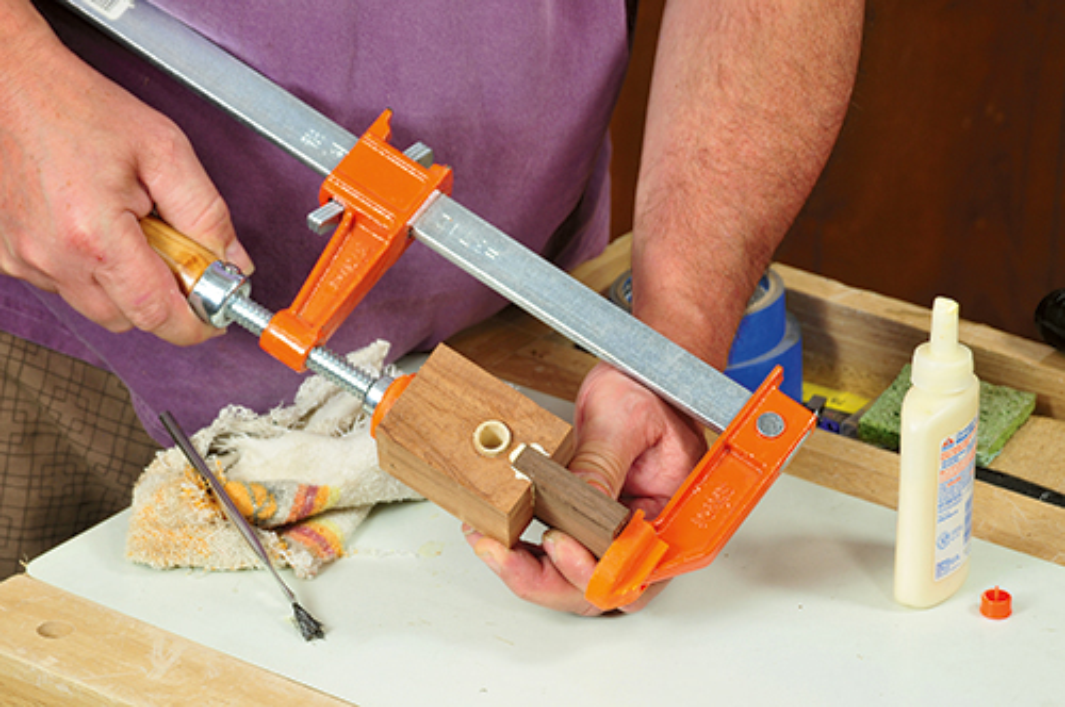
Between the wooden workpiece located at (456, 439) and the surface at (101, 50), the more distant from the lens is the surface at (101, 50).
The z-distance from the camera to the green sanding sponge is one thousand fifty-three millimetres.
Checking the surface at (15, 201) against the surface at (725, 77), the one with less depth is the surface at (15, 201).
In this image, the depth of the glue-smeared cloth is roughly nine hundred seventy-nine millimetres.
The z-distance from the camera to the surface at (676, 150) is one thousand ninety-nine millimetres.
